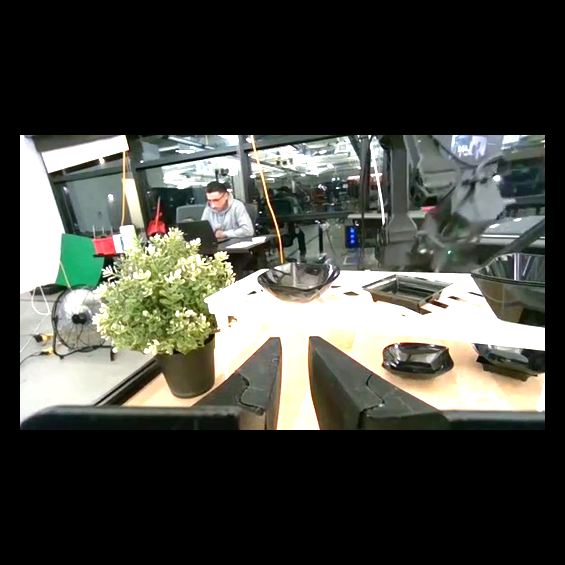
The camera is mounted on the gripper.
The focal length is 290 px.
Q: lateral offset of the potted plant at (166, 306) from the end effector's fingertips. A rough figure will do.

12 cm left

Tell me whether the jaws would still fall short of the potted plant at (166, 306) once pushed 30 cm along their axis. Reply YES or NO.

NO

